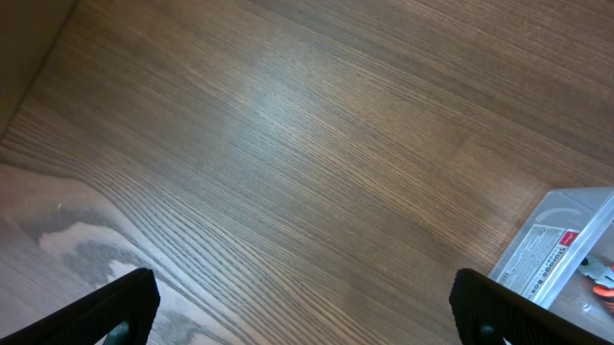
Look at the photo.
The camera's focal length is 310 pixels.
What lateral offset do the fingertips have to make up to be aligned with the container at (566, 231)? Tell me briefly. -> Best guess: 196 millimetres to the right.
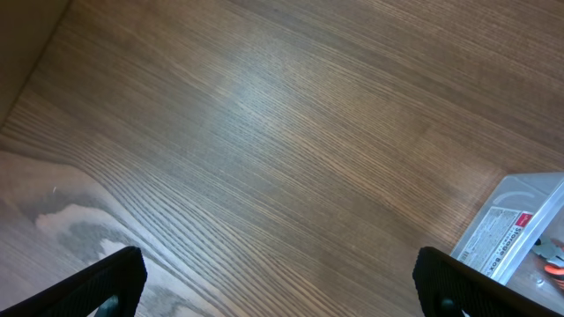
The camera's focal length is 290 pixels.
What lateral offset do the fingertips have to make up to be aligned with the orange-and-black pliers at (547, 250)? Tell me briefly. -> Best guess: 277 millimetres to the right.
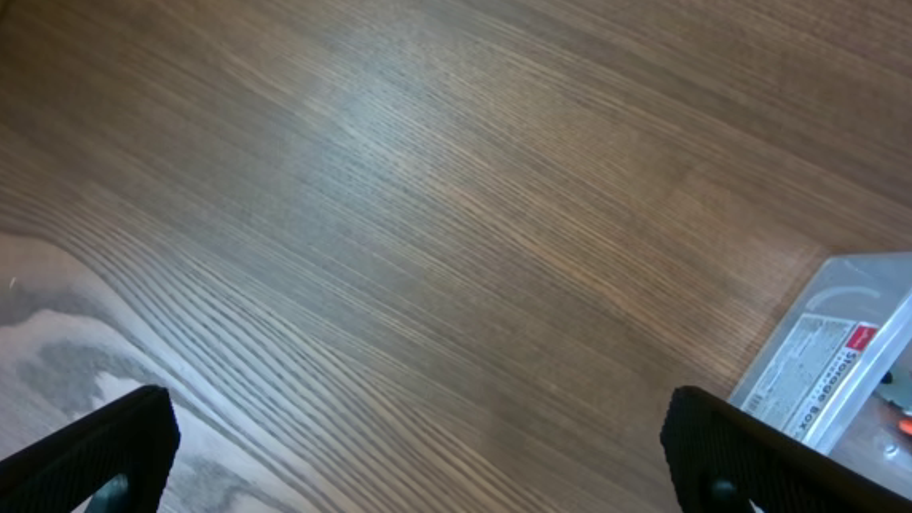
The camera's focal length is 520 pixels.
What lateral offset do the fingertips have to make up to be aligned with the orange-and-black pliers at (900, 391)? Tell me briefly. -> Best guess: 274 millimetres to the right.
